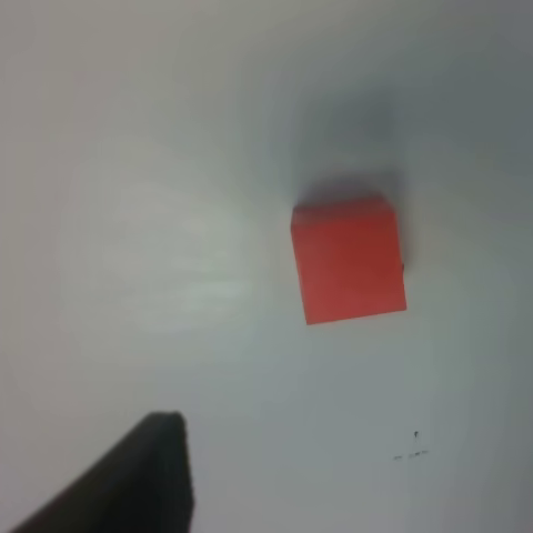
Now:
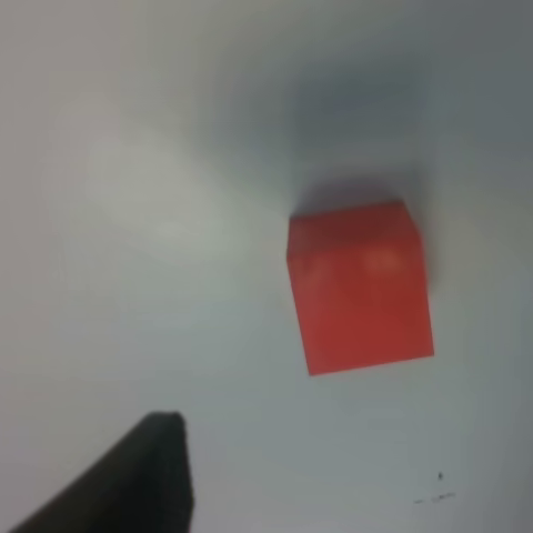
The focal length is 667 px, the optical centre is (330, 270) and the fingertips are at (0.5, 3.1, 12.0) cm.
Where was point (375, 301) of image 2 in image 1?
[360, 264]
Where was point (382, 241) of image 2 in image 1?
[366, 219]
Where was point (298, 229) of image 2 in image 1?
[299, 215]
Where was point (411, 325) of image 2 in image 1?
[388, 285]
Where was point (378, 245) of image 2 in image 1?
[362, 222]
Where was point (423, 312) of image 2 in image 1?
[398, 275]
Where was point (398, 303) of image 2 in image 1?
[378, 266]
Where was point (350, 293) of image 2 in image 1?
[340, 257]
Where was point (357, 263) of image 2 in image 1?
[346, 233]
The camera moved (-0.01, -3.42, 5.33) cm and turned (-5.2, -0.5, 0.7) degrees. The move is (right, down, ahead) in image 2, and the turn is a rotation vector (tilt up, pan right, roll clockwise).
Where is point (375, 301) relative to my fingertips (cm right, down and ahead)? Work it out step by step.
Same point in image 1: (360, 264)
Lens distortion: small
With the camera's turn undone = (360, 264) rotated by (5.2, 0.5, -0.7) degrees = (366, 203)
Disparity in y = 203 − 301 = -98 px
Pixels from centre = 203 − 270 = -67 px
Depth = (focal length × move down − pixels from centre × move ahead) ÷ disparity = (667 × (-3.42) − (-67) × 5.33) ÷ (-98) = (-2281.14 − (-357.11)) ÷ (-98) = -1924.03 ÷ (-98) = 19.6 cm
Right of the camera = (x − centre x) × depth ÷ focal length = (375 − 330) × 19.6 ÷ 667 = 1.3 cm
Down from the camera = (y − centre y) × depth ÷ focal length = (301 − 270) × 19.6 ÷ 667 = 0.9 cm
From the fingertips = (right, down, depth) − fingertips = (1.3, 0.9, 19.6) − (0.5, 3.1, 12.0) = (0.8, -2.2, 7.6) cm
Would the fingertips close on that exact spot? no
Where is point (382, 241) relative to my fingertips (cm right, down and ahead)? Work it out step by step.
Same point in image 1: (366, 219)
Lens distortion: small
With the camera's turn undone = (366, 219) rotated by (5.2, 0.5, -0.7) degrees = (371, 157)
Disparity in y = 157 − 241 = -84 px
Pixels from centre = 157 − 270 = -113 px
Depth = (focal length × move down − pixels from centre × move ahead) ÷ disparity = (667 × (-3.42) − (-113) × 5.33) ÷ (-84) = (-2281.14 − (-602.29)) ÷ (-84) = -1678.85 ÷ (-84) = 20.0 cm
Right of the camera = (x − centre x) × depth ÷ focal length = (382 − 330) × 20.0 ÷ 667 = 1.6 cm
Down from the camera = (y − centre y) × depth ÷ focal length = (241 − 270) × 20.0 ÷ 667 = -0.9 cm
From the fingertips = (right, down, depth) − fingertips = (1.6, -0.9, 20.0) − (0.5, 3.1, 12.0) = (1.1, -4.0, 8.0) cm
Would the fingertips close on that exact spot? no
